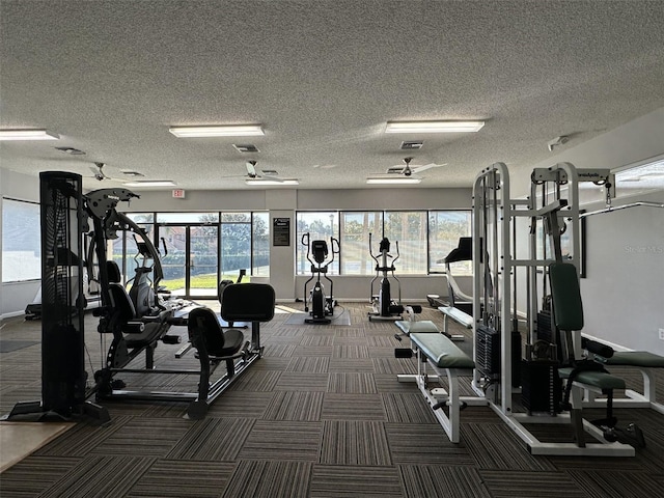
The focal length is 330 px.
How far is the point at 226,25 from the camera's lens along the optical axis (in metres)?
2.26

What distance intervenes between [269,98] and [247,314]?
7.72 feet

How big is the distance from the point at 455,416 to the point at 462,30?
8.75 feet

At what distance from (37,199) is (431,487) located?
28.8 ft

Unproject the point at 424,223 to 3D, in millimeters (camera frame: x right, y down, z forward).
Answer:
(2336, -639, 8359)

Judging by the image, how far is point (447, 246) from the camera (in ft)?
27.3

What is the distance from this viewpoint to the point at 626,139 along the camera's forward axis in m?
4.08

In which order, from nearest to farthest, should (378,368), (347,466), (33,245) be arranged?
(347,466)
(378,368)
(33,245)

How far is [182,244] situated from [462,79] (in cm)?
779

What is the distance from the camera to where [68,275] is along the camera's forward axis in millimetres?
2594

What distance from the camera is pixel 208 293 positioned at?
8.73m

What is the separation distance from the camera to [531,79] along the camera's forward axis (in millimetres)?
2971

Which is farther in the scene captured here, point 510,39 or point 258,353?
point 258,353

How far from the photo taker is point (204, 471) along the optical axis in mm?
2012

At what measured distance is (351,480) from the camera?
6.31 feet

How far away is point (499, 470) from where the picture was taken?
79.1 inches

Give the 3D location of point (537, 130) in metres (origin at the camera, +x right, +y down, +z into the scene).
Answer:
(2.65, -1.53, 4.27)

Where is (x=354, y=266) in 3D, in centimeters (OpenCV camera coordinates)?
(57, 43, 844)

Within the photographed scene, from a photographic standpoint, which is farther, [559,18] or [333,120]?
[333,120]

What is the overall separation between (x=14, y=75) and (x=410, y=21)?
3.30 m

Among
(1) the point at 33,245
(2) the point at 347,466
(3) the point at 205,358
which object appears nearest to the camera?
(2) the point at 347,466

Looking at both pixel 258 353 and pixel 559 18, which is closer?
pixel 559 18

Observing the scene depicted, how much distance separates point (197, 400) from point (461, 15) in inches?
134
